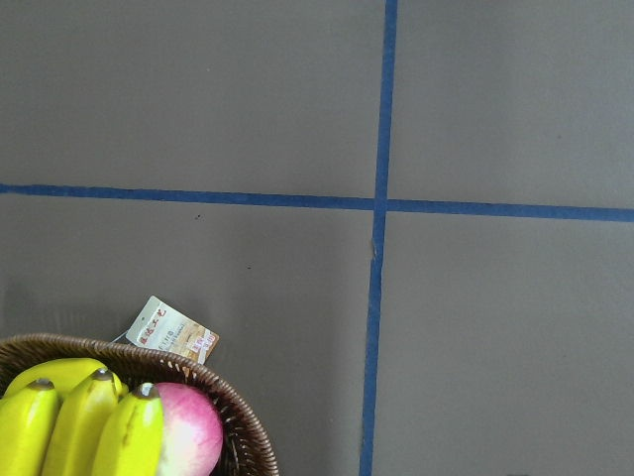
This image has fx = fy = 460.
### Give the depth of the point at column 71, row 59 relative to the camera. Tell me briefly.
About 43.2 centimeters.

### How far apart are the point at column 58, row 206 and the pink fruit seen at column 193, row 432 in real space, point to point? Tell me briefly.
Straight line: 24.7 centimeters.

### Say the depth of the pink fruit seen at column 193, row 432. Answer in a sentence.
I'd say 32.9 centimeters.

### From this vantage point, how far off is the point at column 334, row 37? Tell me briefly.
Approximately 39.9 centimeters.

